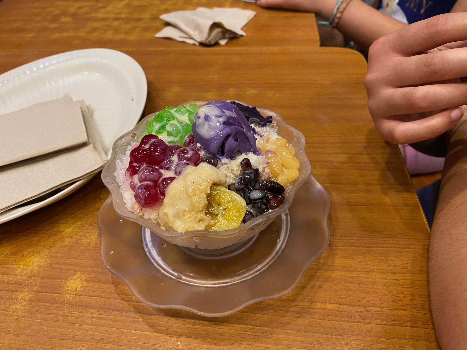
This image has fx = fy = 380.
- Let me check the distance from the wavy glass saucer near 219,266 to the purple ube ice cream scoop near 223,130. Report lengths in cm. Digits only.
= 9.7
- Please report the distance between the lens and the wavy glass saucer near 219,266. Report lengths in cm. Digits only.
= 26.8
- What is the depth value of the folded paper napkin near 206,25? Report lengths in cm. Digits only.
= 44.4
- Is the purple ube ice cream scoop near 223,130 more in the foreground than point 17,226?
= yep
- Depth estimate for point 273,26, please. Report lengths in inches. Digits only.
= 18.7
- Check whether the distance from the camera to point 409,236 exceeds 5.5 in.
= yep
